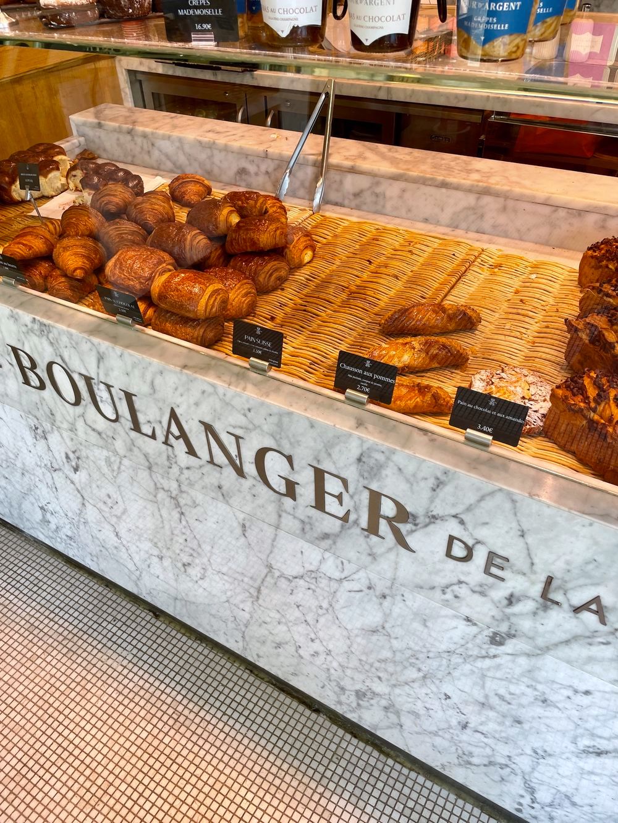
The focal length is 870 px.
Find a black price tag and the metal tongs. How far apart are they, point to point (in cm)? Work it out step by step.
Black price tag: pixel (489, 415), depth: about 98.8 cm
Metal tongs: pixel (325, 147), depth: about 143.5 cm
Offset across the image: about 47.5 cm
Depth offset = 143.5 - 98.8 = 44.7 cm
Total distance = sqrt(offset across the image^2 + depth offset^2) = sqrt(47.5^2 + 44.7^2) = 65.2 cm
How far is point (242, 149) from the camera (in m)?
1.513
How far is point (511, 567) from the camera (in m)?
1.034
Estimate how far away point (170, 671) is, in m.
1.519
